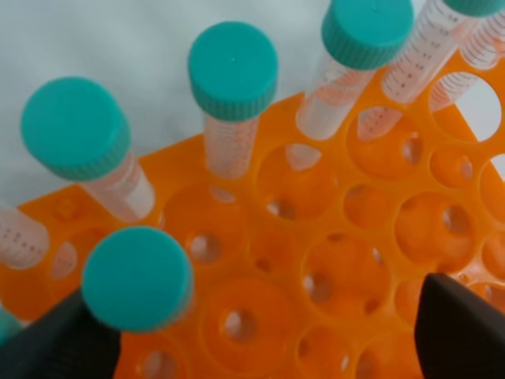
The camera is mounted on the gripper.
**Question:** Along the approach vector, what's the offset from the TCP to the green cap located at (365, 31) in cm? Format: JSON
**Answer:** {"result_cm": 0.7}

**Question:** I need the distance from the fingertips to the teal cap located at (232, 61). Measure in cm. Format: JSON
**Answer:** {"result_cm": 6.4}

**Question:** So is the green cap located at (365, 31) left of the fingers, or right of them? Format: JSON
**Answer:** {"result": "right"}

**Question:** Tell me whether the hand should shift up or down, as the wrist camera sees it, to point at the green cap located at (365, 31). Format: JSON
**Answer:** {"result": "up"}

